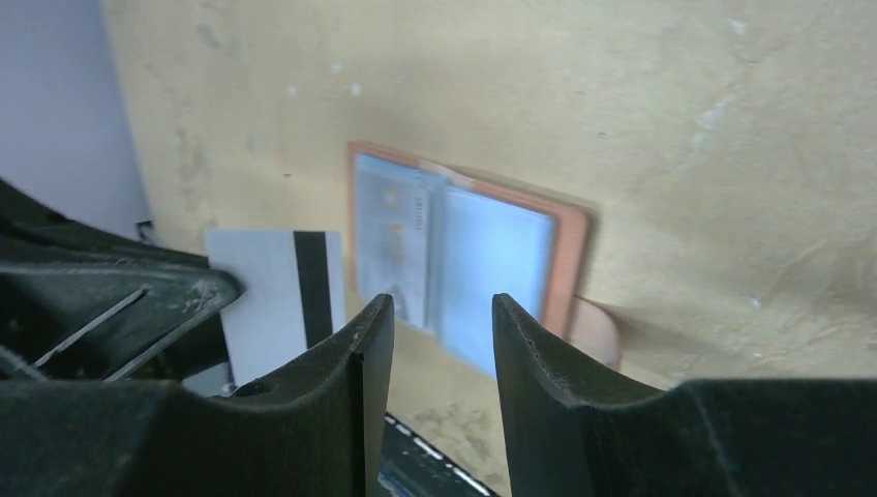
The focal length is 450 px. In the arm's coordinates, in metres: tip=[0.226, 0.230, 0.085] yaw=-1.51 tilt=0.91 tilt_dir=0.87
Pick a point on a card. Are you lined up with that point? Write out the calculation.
Card: pixel (271, 294)
Spot straight below the gripper: (547, 255)
Error right in the image ~ -0.079 m
Error up in the image ~ -0.013 m
Image right, in the arm's axes = (cos(yaw), sin(yaw)) = (cos(-1.51), sin(-1.51)) = (0.061, -0.998)
Image up, in the arm's axes = (-sin(yaw), cos(yaw)) = (0.998, 0.061)
Move = error right * image right + error up * image up = -0.079 * (0.061, -0.998) + (-0.013) * (0.998, 0.061) = (-0.018, 0.078) m
Goal = tip + move = (0.226, 0.230) + (-0.018, 0.078) = (0.208, 0.308) m
Distance to move = sqrt((-0.018)**2 + 0.078**2) = 0.080 m
Lined up (within 0.02 m)? 0.080 >= 0.02, so no
